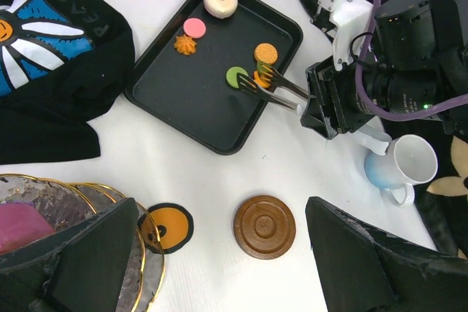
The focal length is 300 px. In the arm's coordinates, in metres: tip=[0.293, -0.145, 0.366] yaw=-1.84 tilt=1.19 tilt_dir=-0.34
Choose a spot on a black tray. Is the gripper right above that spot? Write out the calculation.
Black tray: at (178, 88)
Where the gripper would land: (185, 240)
Offset right in the image ≈ -0.023 m
Offset up in the image ≈ 0.275 m
Image right, in the arm's axes = (cos(yaw), sin(yaw)) = (cos(-1.84), sin(-1.84)) = (-0.266, -0.964)
Image up, in the arm's axes = (-sin(yaw), cos(yaw)) = (0.964, -0.266)
Move = offset right × image right + offset up × image up = -0.023 × (-0.266, -0.964) + 0.275 × (0.964, -0.266) = (0.271, -0.051) m
Goal = tip + move = (0.293, -0.145) + (0.271, -0.051) = (0.564, -0.196) m
Distance to move = √(0.271² + (-0.051)²) = 0.276 m
Lined up (within 0.02 m)? 0.276 ≥ 0.02, so no
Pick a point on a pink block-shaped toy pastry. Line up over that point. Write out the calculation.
Pink block-shaped toy pastry: at (9, 225)
Where the gripper would land: (185, 240)
Offset right in the image ≈ -0.137 m
Offset up in the image ≈ -0.005 m, ignoring height (the point only appears above the landing spot because of the viewpoint)
Image right, in the arm's axes = (cos(yaw), sin(yaw)) = (cos(-1.84), sin(-1.84)) = (-0.266, -0.964)
Image up, in the arm's axes = (-sin(yaw), cos(yaw)) = (0.964, -0.266)
Move = offset right × image right + offset up × image up = -0.137 × (-0.266, -0.964) + (-0.005) × (0.964, -0.266) = (0.032, 0.133) m
Goal = tip + move = (0.293, -0.145) + (0.032, 0.133) = (0.325, -0.012) m
Distance to move = √(0.032² + 0.133²) = 0.137 m
Lined up before moving (within 0.02 m)? 0.137 ≥ 0.02, so no
